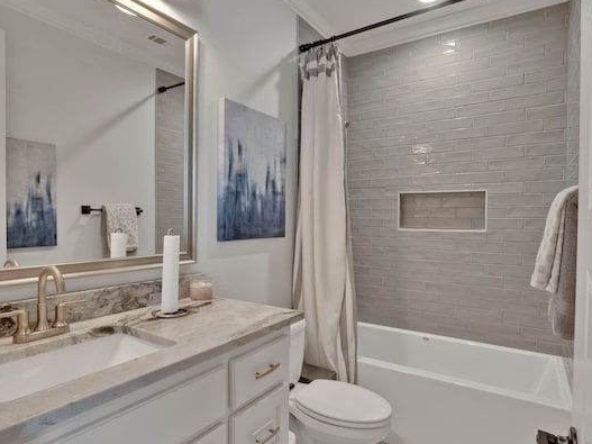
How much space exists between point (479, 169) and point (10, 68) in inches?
105

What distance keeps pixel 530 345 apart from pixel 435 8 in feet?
7.14

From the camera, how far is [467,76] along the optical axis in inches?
105

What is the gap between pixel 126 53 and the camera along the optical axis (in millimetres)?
1351

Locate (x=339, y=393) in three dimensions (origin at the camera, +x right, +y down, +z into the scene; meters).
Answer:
(0.22, 0.88, 1.86)

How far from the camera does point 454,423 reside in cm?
201

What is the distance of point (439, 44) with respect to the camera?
276 centimetres

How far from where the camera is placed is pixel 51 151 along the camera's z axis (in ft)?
3.67

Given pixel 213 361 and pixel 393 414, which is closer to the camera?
pixel 213 361

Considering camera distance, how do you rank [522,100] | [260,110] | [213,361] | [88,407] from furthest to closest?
[522,100], [260,110], [213,361], [88,407]

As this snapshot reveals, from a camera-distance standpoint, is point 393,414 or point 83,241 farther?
point 393,414

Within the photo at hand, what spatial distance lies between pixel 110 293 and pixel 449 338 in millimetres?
2310

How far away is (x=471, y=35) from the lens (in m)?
2.66

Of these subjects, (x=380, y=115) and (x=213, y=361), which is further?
(x=380, y=115)

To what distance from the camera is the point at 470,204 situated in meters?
2.71

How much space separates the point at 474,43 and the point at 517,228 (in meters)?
1.34

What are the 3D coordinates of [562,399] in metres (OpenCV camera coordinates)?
(1.36, 0.91, 1.93)

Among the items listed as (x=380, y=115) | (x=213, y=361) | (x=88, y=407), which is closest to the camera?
(x=88, y=407)

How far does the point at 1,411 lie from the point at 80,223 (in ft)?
2.37

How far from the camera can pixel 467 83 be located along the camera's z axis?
267 centimetres

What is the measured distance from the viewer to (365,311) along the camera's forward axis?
10.0 ft

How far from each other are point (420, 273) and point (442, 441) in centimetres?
116

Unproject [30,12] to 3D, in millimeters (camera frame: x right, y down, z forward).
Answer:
(-819, -645, 1068)
